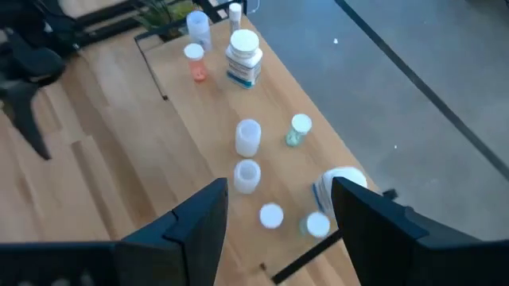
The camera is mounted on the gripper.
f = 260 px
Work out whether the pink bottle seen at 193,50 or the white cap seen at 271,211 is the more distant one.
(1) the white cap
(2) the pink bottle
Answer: (2) the pink bottle
